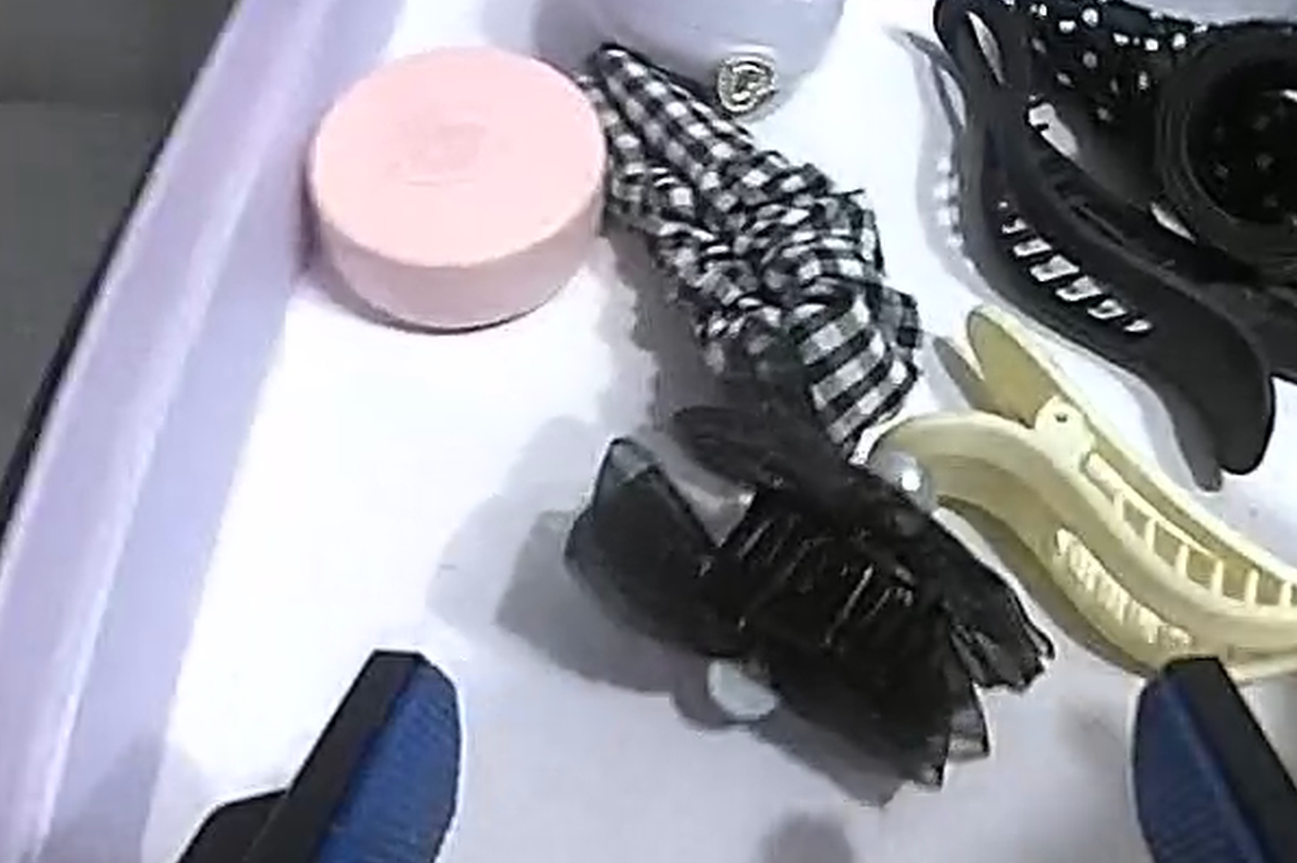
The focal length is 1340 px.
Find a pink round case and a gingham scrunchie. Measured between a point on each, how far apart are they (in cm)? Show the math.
Pink round case: pixel (458, 205), depth: about 21.1 cm
Gingham scrunchie: pixel (770, 249), depth: about 20.4 cm
Gap across the image: about 5.1 cm
Depth gap = 21.1 - 20.4 = 0.7 cm
Total distance = sqrt(gap across the image^2 + depth gap^2) = sqrt(5.1^2 + 0.7^2) = 5.1 cm
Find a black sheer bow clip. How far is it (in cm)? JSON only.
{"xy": [781, 598], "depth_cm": 17.0}
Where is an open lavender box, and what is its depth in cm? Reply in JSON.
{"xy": [149, 402], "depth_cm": 16.5}
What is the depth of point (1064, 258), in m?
0.235
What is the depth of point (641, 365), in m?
0.222
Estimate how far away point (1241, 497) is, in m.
0.220
